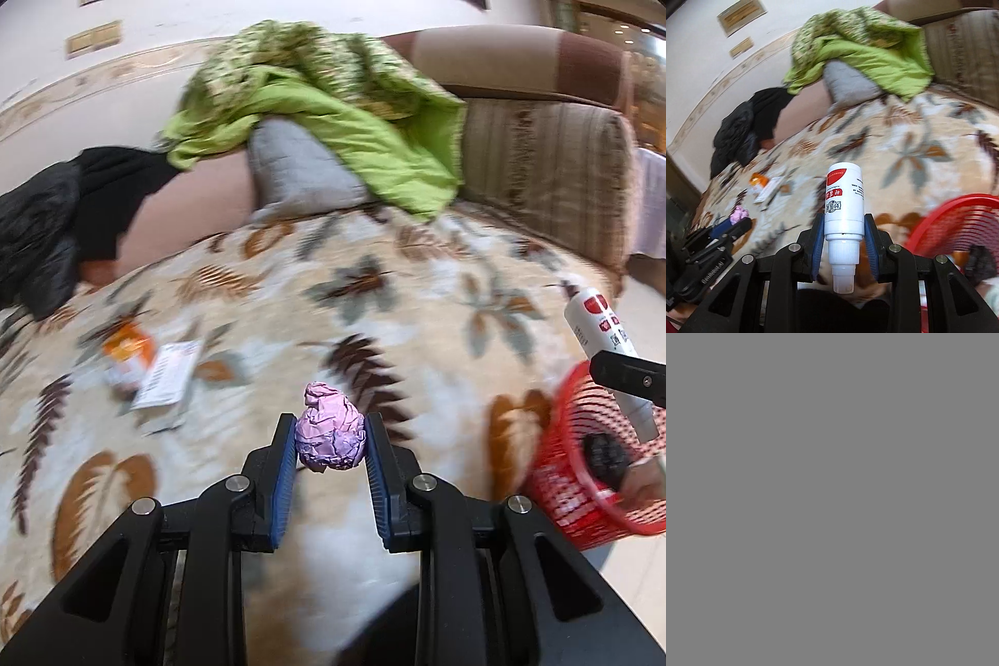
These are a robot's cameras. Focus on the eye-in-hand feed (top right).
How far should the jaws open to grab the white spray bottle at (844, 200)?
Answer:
Around 2.8 centimetres
